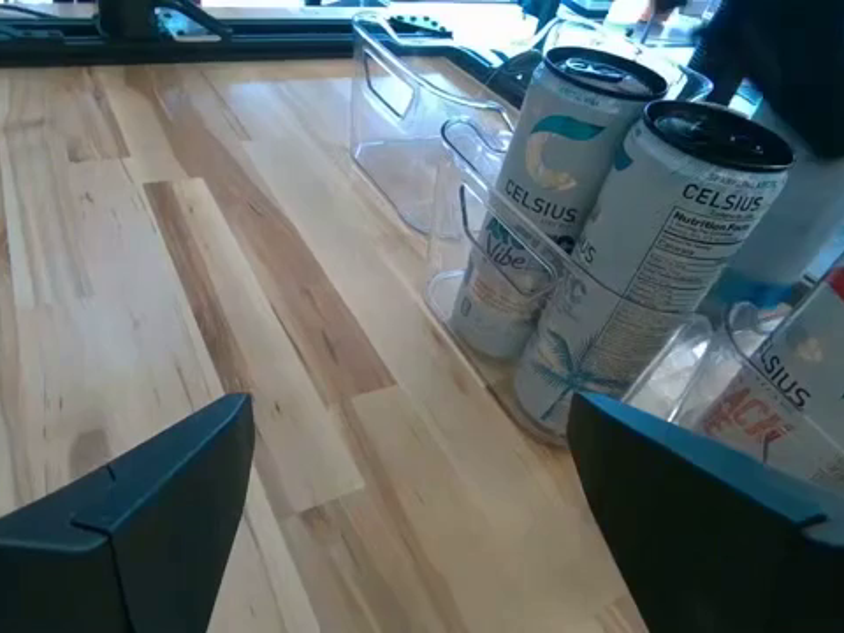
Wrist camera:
Judging by the image, how wide do you think the soda can @ (697,176) is? Roughly is fine. Tell me briefly.
Roughly 2 inches.
What's the depth to the soda can @ (697,176)? Roughly is fine. Tell me briefly.
The camera is 8 inches from the soda can @ (697,176).
